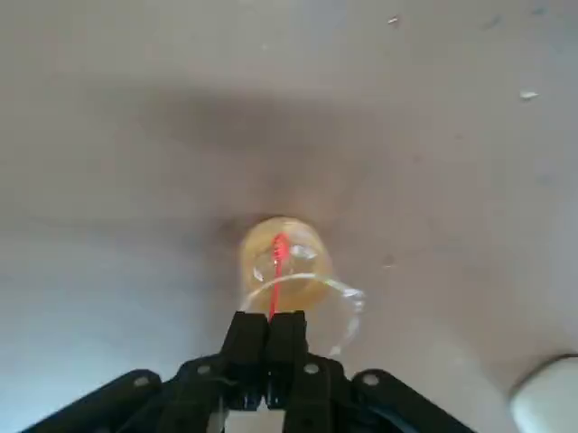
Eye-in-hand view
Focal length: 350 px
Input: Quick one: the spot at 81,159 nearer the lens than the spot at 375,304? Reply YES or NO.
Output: YES
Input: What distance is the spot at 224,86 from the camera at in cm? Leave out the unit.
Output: 24.2
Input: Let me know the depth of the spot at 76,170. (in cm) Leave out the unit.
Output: 25.4
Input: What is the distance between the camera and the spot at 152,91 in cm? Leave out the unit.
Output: 23.8
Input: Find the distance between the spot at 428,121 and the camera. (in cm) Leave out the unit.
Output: 27.0
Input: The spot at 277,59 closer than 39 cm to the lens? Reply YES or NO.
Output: YES
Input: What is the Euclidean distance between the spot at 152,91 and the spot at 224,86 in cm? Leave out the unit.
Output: 4.9
